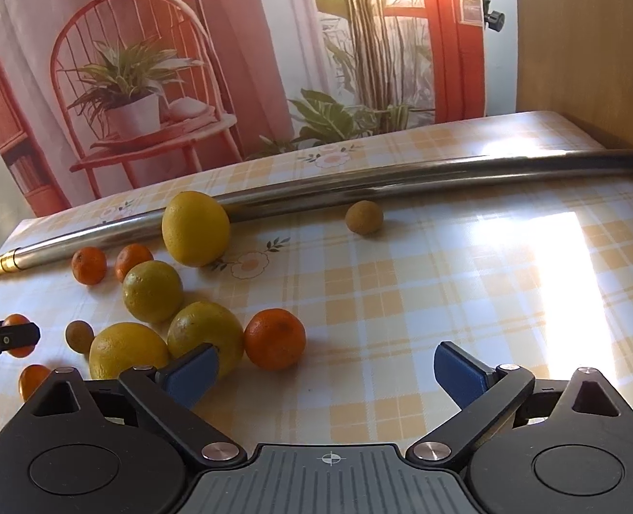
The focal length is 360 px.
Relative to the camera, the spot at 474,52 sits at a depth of 52.6 centimeters.
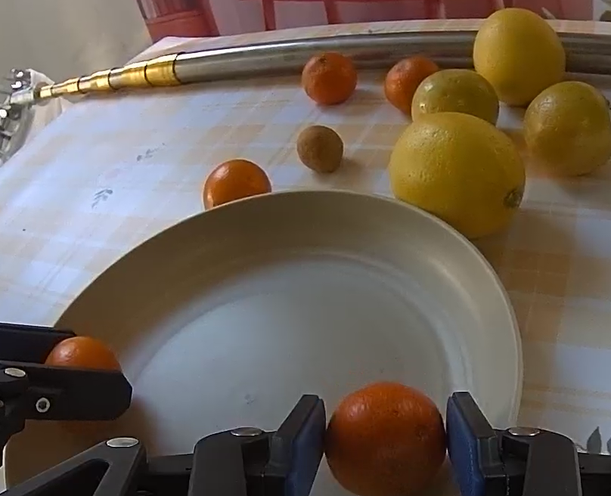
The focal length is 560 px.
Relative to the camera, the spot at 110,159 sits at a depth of 42.6 centimeters.
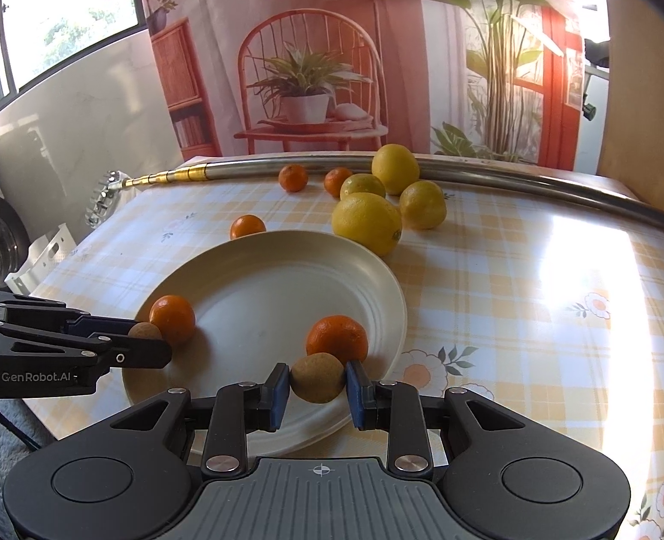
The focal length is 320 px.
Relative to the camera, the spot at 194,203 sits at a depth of 43.3 centimeters.
